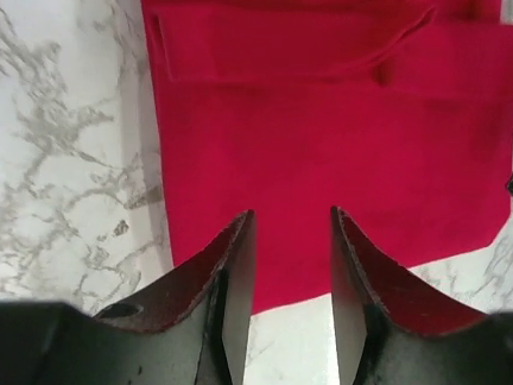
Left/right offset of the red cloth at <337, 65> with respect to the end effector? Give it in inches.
0.8 in right.
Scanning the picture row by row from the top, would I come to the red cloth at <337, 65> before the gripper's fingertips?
Yes.
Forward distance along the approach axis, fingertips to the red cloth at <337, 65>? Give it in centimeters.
8.2 cm.
